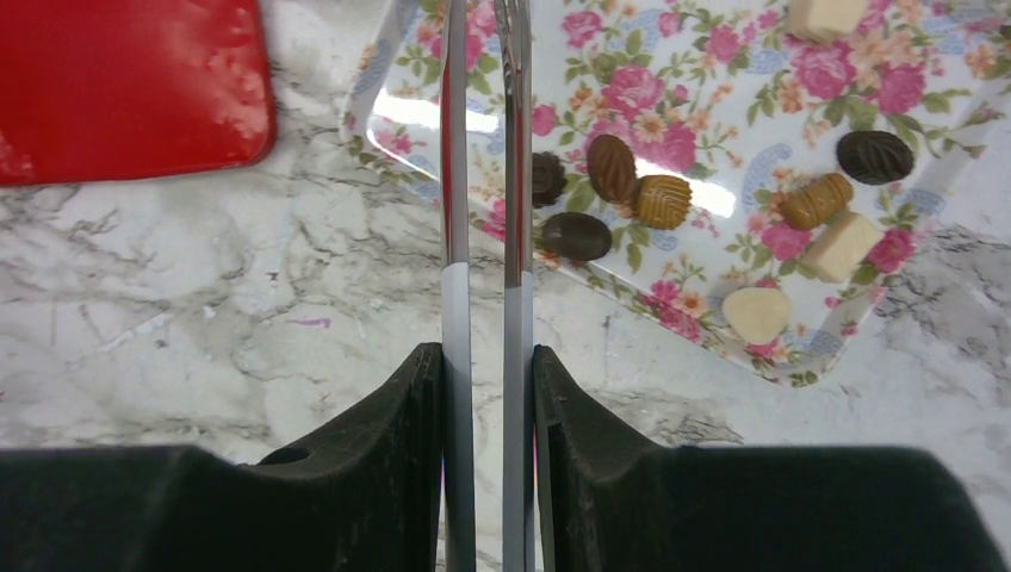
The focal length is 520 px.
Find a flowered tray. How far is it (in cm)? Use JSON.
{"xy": [731, 101], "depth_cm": 26.8}
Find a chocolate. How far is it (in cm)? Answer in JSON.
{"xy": [875, 155], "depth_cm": 25.7}
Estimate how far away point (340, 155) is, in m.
0.28
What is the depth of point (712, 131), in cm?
27.1
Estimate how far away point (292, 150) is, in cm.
28.4
